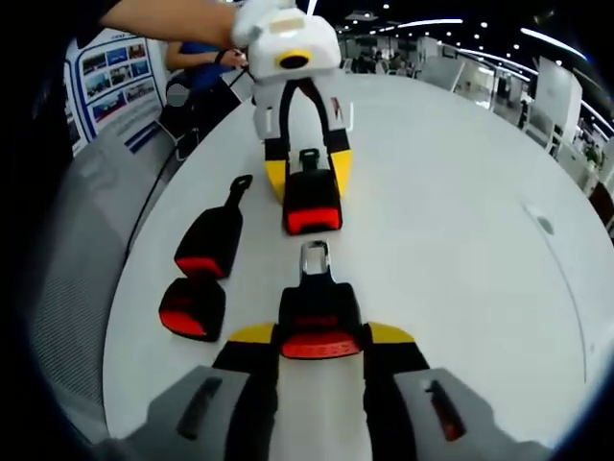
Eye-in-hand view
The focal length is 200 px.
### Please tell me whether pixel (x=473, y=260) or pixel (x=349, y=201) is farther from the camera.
Pixel (x=349, y=201)

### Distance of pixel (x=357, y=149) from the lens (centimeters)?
28.4 centimetres

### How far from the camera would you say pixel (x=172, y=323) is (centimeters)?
11.2 centimetres

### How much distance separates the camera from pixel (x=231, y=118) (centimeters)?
54.0 centimetres

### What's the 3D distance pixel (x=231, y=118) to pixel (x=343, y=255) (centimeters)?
61.9 centimetres

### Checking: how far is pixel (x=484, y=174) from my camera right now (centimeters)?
22.5 centimetres

